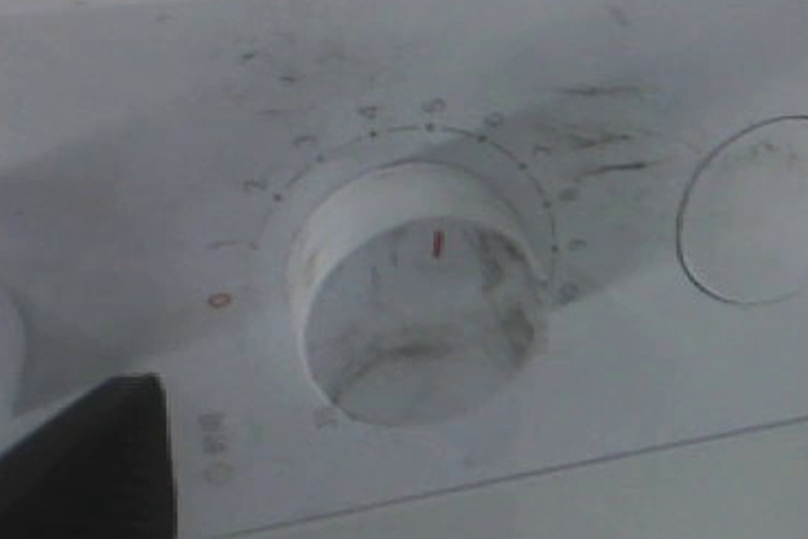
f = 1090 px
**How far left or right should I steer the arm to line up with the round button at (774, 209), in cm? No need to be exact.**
5 cm right

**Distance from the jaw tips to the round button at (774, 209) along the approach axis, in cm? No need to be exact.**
roughly 7 cm

